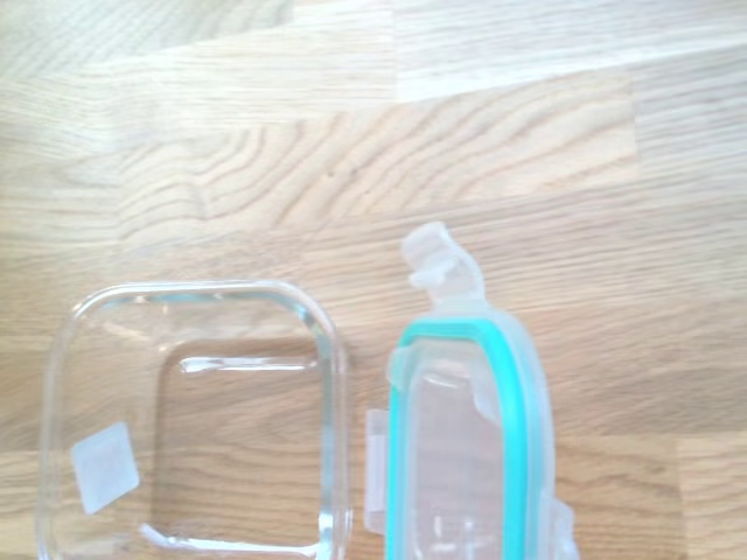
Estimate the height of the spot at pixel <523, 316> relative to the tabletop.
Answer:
0.000 m
